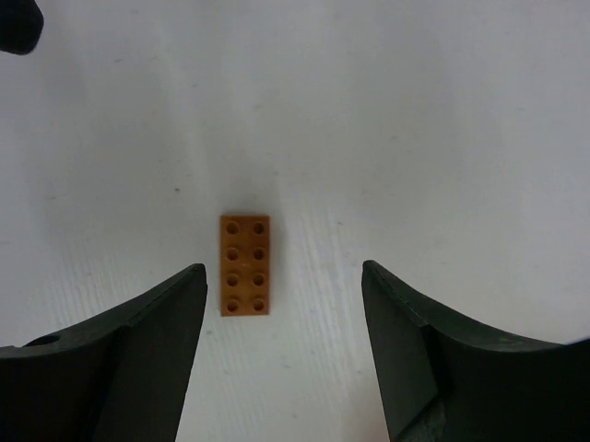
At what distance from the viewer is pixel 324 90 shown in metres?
0.24

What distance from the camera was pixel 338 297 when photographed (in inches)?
9.81

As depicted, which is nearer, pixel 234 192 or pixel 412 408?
pixel 412 408

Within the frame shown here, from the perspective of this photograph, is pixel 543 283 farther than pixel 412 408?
Yes

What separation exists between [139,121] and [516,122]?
0.862ft

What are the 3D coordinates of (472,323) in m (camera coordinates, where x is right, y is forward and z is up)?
(0.040, 0.083, -0.023)

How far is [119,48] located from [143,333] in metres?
0.20

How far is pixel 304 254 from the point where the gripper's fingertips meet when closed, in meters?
0.10

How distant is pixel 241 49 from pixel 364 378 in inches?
9.32

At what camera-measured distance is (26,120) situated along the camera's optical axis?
0.697 feet

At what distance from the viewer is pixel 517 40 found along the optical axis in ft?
0.86

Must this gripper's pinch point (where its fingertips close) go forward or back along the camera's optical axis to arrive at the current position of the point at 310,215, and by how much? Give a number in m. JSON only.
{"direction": "forward", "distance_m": 0.094}

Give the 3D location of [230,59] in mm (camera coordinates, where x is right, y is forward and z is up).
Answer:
(-42, 230, 104)

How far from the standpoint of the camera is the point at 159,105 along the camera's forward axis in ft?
0.74

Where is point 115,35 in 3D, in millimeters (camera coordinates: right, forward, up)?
(-110, 218, 114)

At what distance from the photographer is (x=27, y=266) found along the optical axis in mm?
216

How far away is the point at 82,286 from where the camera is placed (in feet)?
0.73

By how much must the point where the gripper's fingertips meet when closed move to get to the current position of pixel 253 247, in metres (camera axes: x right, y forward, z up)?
(-0.022, 0.079, 0.004)

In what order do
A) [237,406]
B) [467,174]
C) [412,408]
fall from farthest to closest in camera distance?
[467,174] → [237,406] → [412,408]

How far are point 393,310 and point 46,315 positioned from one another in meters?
0.22

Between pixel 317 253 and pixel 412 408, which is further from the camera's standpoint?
pixel 317 253

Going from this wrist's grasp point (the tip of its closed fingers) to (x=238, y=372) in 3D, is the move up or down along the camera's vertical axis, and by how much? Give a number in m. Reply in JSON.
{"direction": "down", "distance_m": 0.079}

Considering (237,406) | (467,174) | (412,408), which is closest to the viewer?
(412,408)

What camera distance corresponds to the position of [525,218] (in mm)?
271

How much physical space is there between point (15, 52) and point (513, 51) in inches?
11.72

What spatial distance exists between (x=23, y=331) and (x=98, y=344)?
0.20 meters

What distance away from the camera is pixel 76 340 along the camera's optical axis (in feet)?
0.24
